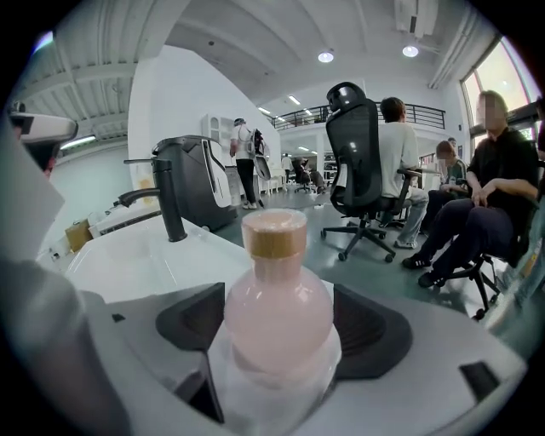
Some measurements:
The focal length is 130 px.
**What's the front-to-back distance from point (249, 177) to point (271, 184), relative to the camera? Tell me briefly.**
From the camera, point (271, 184) is more distant than point (249, 177) by 5.2 feet.

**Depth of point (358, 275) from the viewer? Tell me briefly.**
Relative to the camera, point (358, 275) sits at a depth of 2.4 feet.

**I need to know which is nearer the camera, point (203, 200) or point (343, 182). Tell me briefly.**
From the camera's viewpoint, the closer of point (203, 200) and point (343, 182) is point (343, 182).

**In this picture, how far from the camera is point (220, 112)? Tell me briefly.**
Point (220, 112) appears at a camera distance of 7.2 feet.

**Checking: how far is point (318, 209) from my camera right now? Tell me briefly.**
From where the picture was taken, point (318, 209) is about 6.9 feet away.

